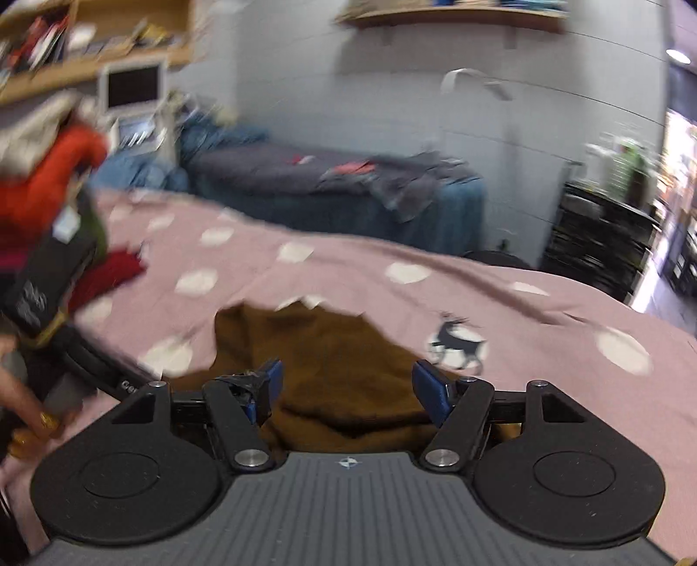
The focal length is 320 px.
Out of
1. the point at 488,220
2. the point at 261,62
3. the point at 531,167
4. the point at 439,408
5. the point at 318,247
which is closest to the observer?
the point at 439,408

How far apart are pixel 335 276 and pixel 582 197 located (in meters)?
0.78

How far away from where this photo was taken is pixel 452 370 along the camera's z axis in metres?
0.32

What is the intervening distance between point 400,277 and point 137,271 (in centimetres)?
44.8

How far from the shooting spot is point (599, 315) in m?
0.32

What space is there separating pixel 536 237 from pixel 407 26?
1243 mm

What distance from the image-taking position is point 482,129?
1.27 m

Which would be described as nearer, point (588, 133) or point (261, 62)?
point (588, 133)

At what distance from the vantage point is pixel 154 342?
357 mm

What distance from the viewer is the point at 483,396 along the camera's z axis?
8.1 cm

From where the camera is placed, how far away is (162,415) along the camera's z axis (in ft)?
0.21

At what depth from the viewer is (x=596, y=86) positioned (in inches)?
32.65

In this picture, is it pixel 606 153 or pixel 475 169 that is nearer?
pixel 606 153

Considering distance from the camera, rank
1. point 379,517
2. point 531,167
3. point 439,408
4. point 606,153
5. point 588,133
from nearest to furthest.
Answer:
point 379,517
point 439,408
point 606,153
point 588,133
point 531,167

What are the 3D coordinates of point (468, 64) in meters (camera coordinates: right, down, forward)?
(0.538, -1.026, 1.164)

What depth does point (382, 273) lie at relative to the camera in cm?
52.3

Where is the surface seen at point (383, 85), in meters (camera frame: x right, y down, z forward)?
(0.170, -1.079, 1.497)

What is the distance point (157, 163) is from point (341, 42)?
135.1 centimetres

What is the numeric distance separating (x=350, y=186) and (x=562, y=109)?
0.96m

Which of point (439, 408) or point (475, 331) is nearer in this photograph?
point (439, 408)

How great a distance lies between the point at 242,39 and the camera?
2.03 m

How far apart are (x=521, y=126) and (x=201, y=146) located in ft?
5.66

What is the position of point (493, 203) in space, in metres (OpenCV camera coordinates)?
(0.655, -0.387, 1.359)
